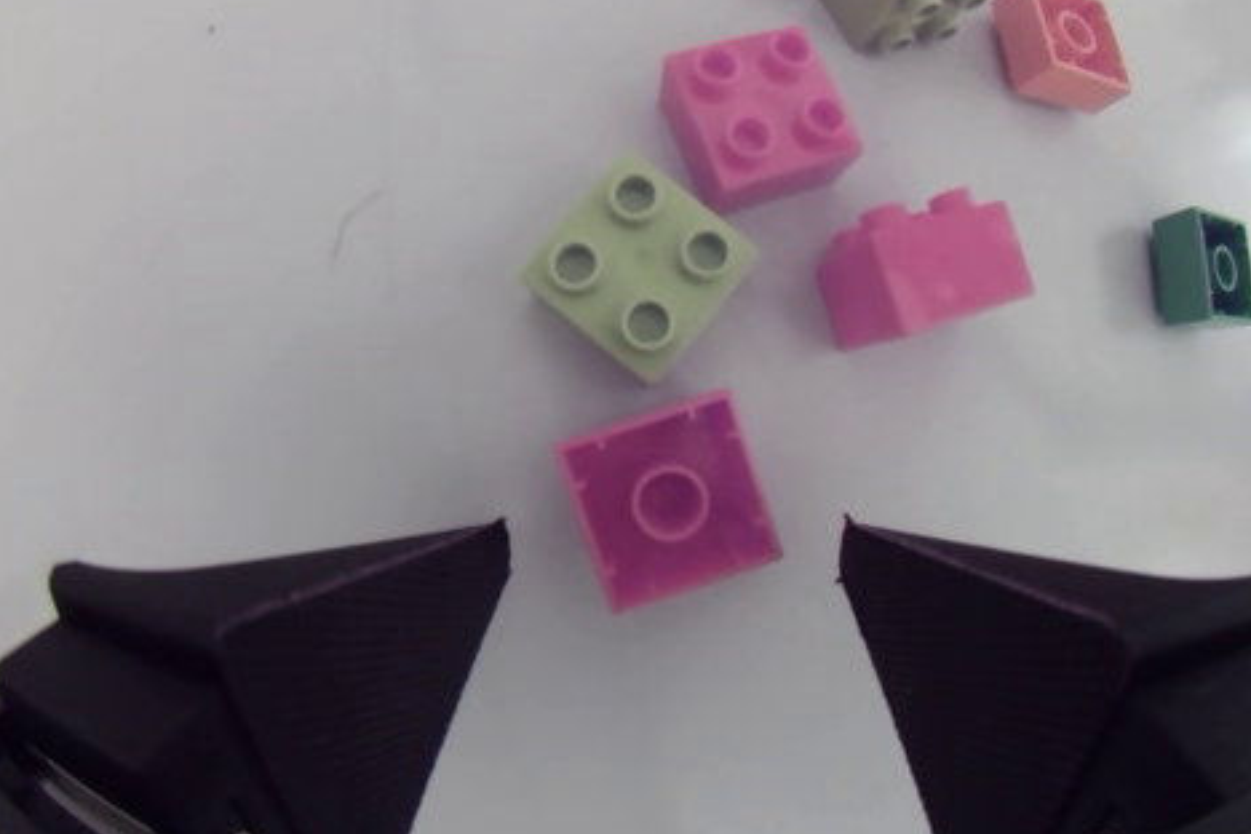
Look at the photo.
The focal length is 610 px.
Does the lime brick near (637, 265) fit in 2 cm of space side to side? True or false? false
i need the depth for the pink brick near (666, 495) 10.4 cm
